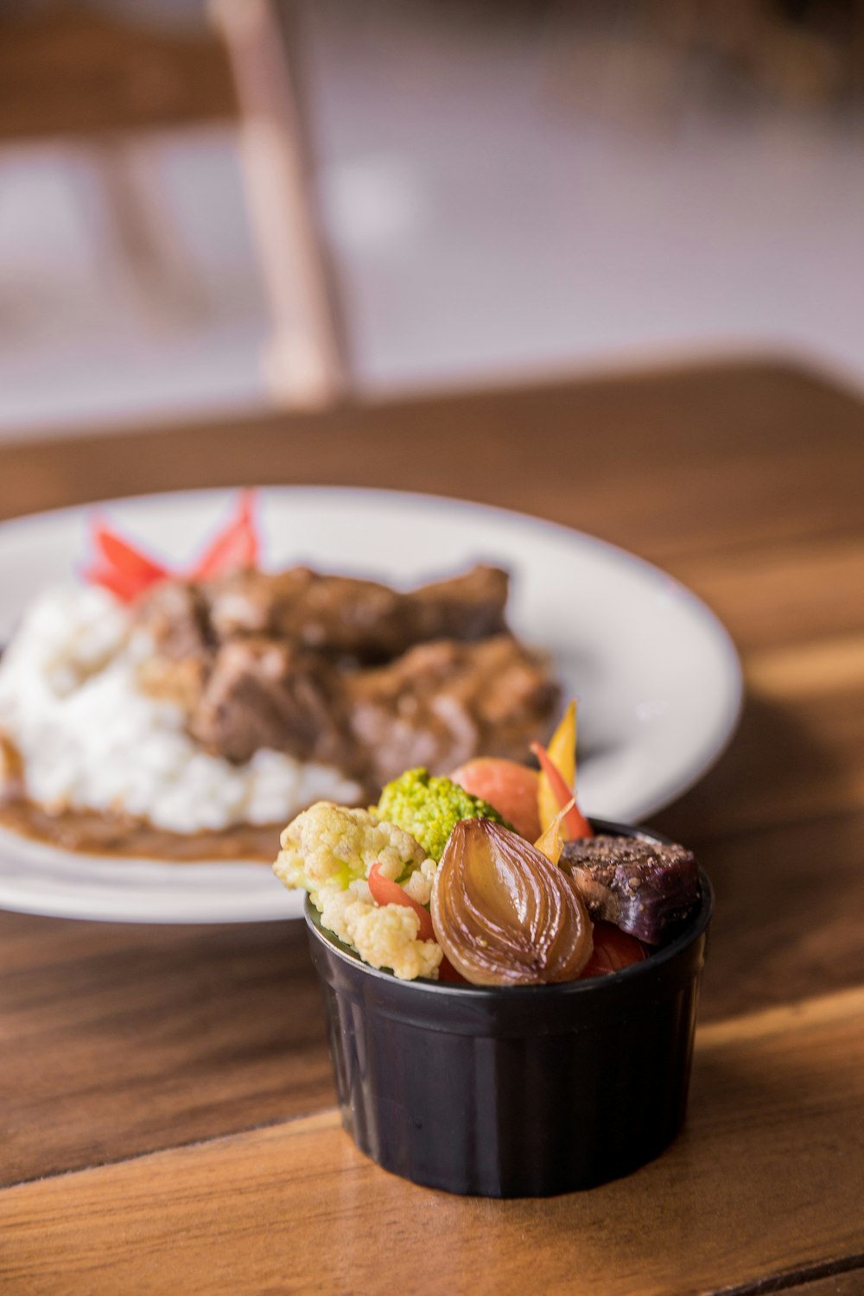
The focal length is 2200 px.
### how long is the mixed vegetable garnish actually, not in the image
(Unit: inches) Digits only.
3.2

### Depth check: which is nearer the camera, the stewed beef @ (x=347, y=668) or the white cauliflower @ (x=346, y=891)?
white cauliflower

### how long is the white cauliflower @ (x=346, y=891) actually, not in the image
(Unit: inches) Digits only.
1.6

